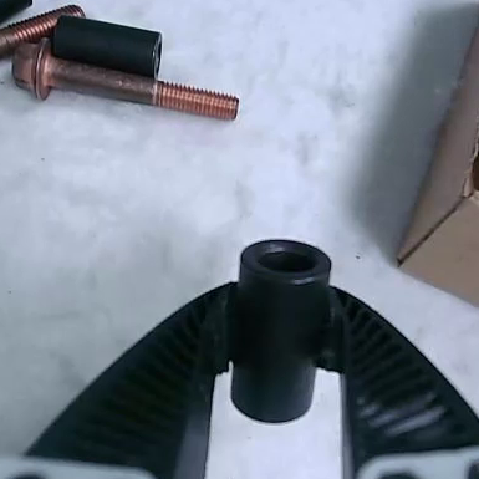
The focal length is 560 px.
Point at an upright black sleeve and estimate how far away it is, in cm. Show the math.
Location: (284, 341)
Opposite edges: (271, 421), (290, 241)
Apparent size = √((290 − 271)² + (421 − 241)²) = 181 px
True size ≈ 4.1 cm
Depth = focal length × true size / apparent size = 560 × 4.1 / 181 = 12.7 cm
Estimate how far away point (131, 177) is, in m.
0.188
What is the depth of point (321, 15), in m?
0.243
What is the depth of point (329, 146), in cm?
21.0
